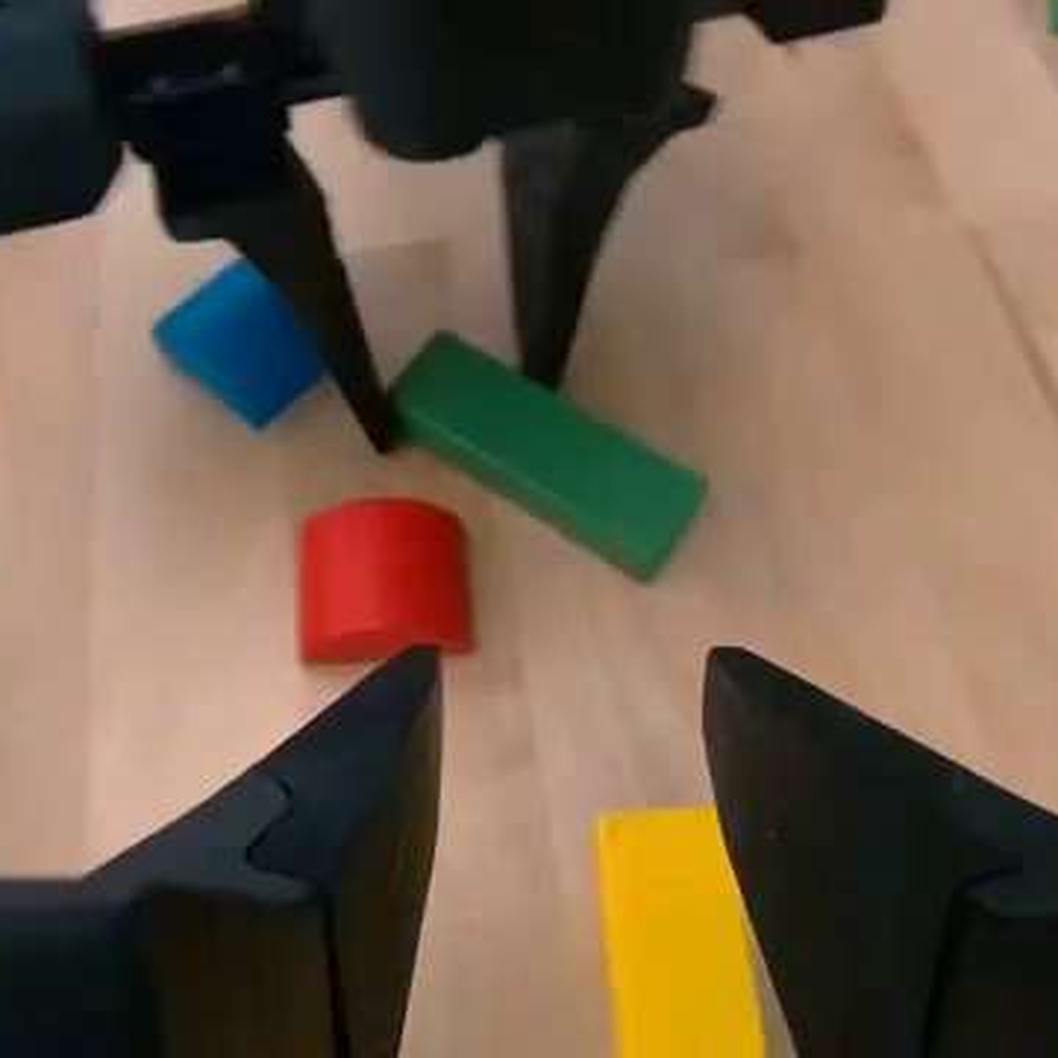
Q1. Tell me: the red block near (x=380, y=545) or the yellow block near (x=689, y=1015), which is nearer the camera?
A. the red block
B. the yellow block
A1. B

Q2. Next, the distance between the blue block near (x=230, y=336) and the green bar block near (x=504, y=427).
A. 13 cm
B. 7 cm
A2. B

Q3. In this image, is the green bar block near (x=504, y=427) narrower than 1.1 cm?
A. No
B. Yes
A3. A

